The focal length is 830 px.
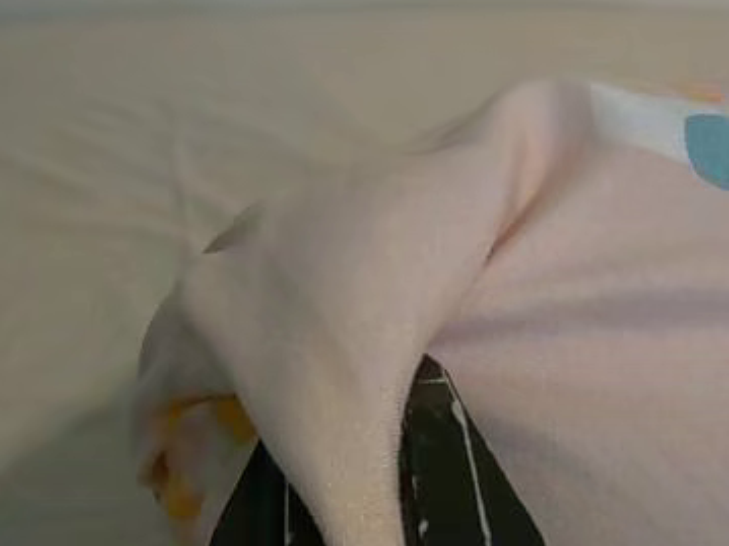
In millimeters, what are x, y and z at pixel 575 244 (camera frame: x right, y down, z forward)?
(31, -4, 126)

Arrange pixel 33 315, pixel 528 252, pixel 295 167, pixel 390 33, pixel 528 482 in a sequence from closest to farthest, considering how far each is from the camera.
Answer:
pixel 528 482, pixel 528 252, pixel 33 315, pixel 295 167, pixel 390 33

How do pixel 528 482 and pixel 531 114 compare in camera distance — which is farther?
pixel 531 114

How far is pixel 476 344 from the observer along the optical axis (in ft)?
0.382

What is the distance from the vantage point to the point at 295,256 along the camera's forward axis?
0.345 feet

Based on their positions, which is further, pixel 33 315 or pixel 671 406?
pixel 33 315

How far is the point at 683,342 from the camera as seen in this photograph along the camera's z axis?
0.383 feet

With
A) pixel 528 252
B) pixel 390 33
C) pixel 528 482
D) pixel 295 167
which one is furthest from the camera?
pixel 390 33

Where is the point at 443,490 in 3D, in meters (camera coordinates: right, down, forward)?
(0.007, 0.020, 0.077)

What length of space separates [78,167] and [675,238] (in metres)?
0.634

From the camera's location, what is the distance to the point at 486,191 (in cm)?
12.7

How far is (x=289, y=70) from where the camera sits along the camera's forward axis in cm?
80.2

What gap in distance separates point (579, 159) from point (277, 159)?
23.19 inches

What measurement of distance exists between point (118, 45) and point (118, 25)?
0.034 m

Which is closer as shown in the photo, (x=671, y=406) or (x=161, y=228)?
(x=671, y=406)

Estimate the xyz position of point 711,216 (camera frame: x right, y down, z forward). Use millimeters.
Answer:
(55, -9, 135)

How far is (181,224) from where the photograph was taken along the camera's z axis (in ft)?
2.120

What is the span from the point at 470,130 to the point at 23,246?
1.785 feet

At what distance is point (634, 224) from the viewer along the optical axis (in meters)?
0.129

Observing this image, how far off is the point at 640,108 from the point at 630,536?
8.1 cm

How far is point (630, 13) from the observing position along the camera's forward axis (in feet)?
3.003

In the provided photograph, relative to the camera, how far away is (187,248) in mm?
628
